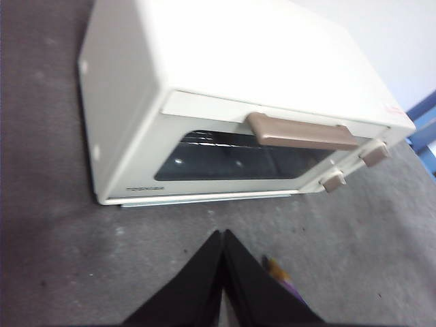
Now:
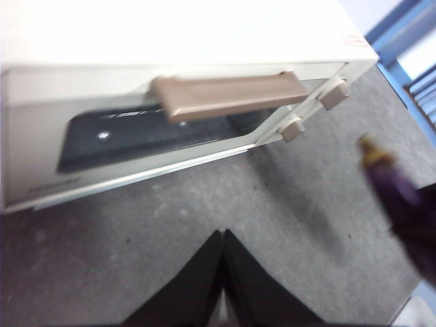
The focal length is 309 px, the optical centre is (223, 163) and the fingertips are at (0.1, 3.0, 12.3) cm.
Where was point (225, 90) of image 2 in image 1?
[296, 129]
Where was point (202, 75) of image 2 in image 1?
[282, 116]
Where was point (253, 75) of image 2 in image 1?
[316, 123]
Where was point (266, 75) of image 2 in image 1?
[327, 125]
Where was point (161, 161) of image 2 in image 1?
[222, 188]
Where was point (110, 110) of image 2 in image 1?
[211, 133]
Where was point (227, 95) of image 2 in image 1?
[298, 132]
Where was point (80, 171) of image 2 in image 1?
[168, 181]
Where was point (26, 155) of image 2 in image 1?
[145, 156]
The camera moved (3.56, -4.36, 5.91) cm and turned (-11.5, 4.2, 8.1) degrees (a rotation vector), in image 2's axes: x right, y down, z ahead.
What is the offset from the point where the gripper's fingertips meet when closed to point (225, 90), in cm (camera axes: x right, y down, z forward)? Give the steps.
Match in image 1: (296, 129)
Lens distortion: small
With the camera's turn undone = (296, 129) rotated by (11.5, -4.2, -8.1) degrees = (265, 56)
Disparity in x = 265 - 225 = 40 px
Pixels from centre = 265 - 223 = 42 px
Depth = (focal length * move right - pixels from centre * move ahead) / disparity = (309 * 3.56 - 42 * 5.91) / 40 = (1100.04 - 248.22) / 40 = 851.82 / 40 = 21.3 cm
Right of the camera = (x - centre x) * depth / focal length = (225 - 223) * 21.3 / 309 = 0.1 cm
Down from the camera = (y - centre y) * depth / focal length = (90 - 163) * 21.3 / 309 = -5.0 cm
Offset = (right, down, depth) - fingertips = (0.1, -5.0, 21.3) - (0.1, 3.0, 12.3) = (0.0, -8.0, 9.0) cm
Between the fingers? no
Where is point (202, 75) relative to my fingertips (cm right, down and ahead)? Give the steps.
Match in image 1: (282, 116)
Lens distortion: small
With the camera's turn undone = (282, 116) rotated by (11.5, -4.2, -8.1) degrees = (249, 44)
Disparity in x = 249 - 202 = 47 px
Pixels from centre = 249 - 223 = 26 px
Depth = (focal length * move right - pixels from centre * move ahead) / disparity = (309 * 3.56 - 26 * 5.91) / 47 = (1100.04 - 153.66) / 47 = 946.38 / 47 = 20.1 cm
Right of the camera = (x - centre x) * depth / focal length = (202 - 223) * 20.1 / 309 = -1.4 cm
Down from the camera = (y - centre y) * depth / focal length = (75 - 163) * 20.1 / 309 = -5.7 cm
Offset = (right, down, depth) - fingertips = (-1.4, -5.7, 20.1) - (0.1, 3.0, 12.3) = (-1.5, -8.7, 7.8) cm
Between the fingers? no
